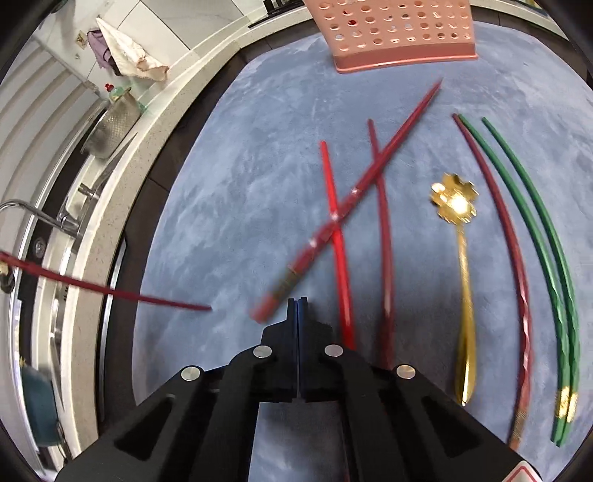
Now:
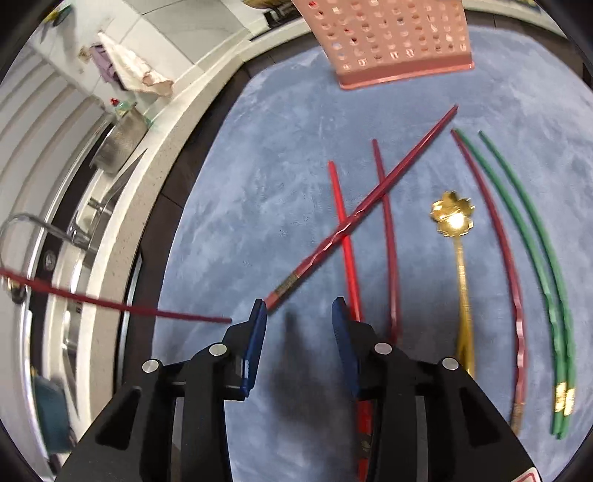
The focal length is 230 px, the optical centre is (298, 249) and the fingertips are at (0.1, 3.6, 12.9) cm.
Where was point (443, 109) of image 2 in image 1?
[444, 92]
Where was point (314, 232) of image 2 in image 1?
[302, 214]
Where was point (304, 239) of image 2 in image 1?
[292, 223]
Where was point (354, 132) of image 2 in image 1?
[349, 113]
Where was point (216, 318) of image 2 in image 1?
[196, 306]
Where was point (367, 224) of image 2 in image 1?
[361, 207]
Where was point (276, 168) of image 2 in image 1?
[265, 149]
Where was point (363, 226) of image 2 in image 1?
[356, 210]
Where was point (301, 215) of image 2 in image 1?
[290, 197]
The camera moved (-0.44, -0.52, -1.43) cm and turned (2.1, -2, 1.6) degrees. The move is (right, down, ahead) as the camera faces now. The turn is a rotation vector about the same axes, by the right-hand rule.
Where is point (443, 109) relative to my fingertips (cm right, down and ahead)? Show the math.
Same point in image 1: (444, 92)
Lens distortion: too large to triangulate
Depth by eye: about 15.0 cm
Right of the camera: about 13.4 cm
Down from the camera: about -12.9 cm
Offset = (right, down, depth) - fingertips = (13.4, -12.9, 15.0) - (0.1, 3.6, 12.9) = (13.3, -16.5, 2.1) cm
Between the fingers? no
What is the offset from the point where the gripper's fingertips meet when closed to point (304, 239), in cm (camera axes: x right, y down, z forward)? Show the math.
Same point in image 1: (292, 223)
Lens distortion: small
With the camera's turn undone = (292, 223) rotated by (-2.1, 2, -1.6) degrees = (299, 232)
Disparity in y = 232 - 239 = -7 px, too small to triangulate
Depth by eye: about 17.1 cm
Right of the camera = (x - centre x) * depth / focal length = (304 - 298) * 17.1 / 230 = 0.4 cm
Down from the camera = (y - centre y) * depth / focal length = (239 - 249) * 17.1 / 230 = -0.7 cm
Offset = (right, down, depth) - fingertips = (0.4, -0.7, 17.1) - (0.1, 3.6, 12.9) = (0.3, -4.3, 4.2) cm
Between the fingers? no
